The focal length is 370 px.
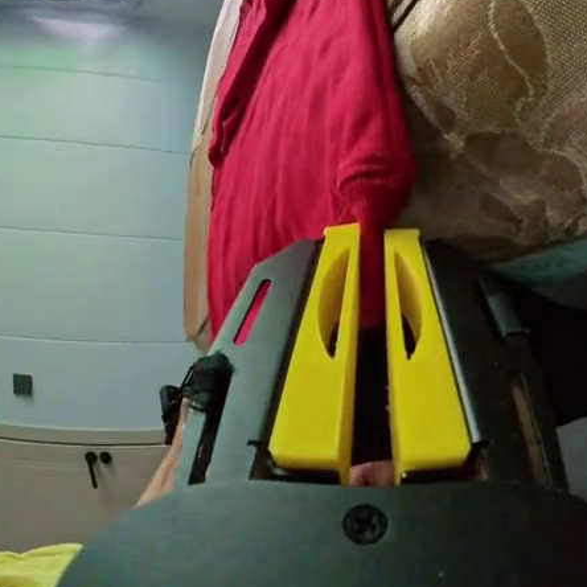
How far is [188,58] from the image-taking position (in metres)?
2.582

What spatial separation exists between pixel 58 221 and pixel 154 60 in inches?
56.74

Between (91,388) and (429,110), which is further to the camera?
(91,388)

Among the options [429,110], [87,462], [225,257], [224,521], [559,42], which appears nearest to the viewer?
[224,521]

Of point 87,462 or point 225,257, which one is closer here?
point 225,257

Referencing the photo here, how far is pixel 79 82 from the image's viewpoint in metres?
2.276

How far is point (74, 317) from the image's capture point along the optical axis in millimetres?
2072

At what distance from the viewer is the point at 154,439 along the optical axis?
2045 millimetres

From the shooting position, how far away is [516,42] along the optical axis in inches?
4.30

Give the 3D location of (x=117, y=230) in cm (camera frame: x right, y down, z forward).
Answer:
(-113.2, -36.4, 223.5)

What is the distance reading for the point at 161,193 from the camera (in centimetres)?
236.4

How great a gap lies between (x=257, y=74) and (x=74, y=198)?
7.048 feet

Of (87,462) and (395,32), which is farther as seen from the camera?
(87,462)

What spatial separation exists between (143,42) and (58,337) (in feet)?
7.419

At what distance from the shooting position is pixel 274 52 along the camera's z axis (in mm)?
449

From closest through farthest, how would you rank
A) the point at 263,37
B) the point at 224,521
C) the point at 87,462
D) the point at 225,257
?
the point at 224,521, the point at 263,37, the point at 225,257, the point at 87,462

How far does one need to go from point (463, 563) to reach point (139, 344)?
2.351m

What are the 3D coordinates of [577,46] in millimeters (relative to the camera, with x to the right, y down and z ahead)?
(102, -91, 89)

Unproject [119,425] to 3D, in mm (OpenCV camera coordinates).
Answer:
(-1043, 775, 2048)

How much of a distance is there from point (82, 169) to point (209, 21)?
163.9cm

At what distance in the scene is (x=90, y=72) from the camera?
2.310m

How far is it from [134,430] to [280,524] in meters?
2.318

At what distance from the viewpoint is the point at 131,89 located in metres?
2.401
